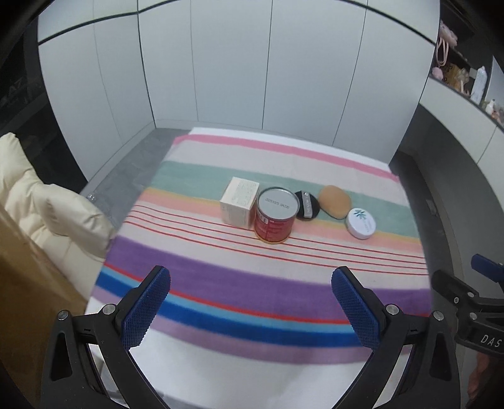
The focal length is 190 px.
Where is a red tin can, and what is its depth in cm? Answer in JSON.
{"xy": [276, 219], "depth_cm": 23.1}
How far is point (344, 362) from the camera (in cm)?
16.9
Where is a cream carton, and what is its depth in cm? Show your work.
Pixel: (239, 201)
Endpoints: (234, 225), (242, 178)
Size in the image = √((242 − 234)² + (225 − 178)²) = 48 px
Physical size ≈ 7.0 cm
Distance = focal length × physical size ÷ size in the image = 190 × 7.0 ÷ 48 = 27.7 cm
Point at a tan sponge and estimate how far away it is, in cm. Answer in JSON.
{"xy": [335, 201], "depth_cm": 31.1}
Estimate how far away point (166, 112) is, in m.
1.24
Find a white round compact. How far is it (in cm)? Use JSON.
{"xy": [361, 222], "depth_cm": 28.4}
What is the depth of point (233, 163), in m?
0.38
